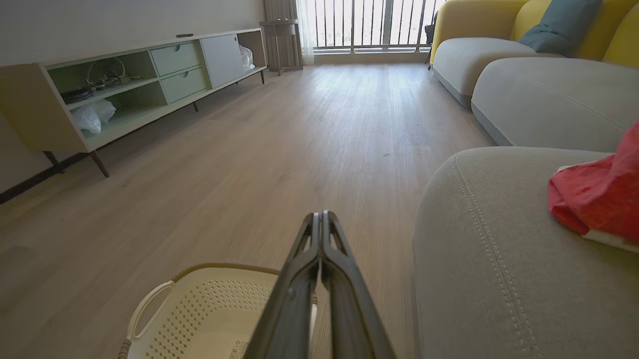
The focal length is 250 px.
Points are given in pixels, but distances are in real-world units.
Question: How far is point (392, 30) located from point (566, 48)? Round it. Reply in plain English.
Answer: The direct distance between point (392, 30) and point (566, 48) works out to 2.2 m.

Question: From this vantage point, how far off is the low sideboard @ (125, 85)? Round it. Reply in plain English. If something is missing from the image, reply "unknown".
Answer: The distance between the lens and the low sideboard @ (125, 85) is 1.2 m.

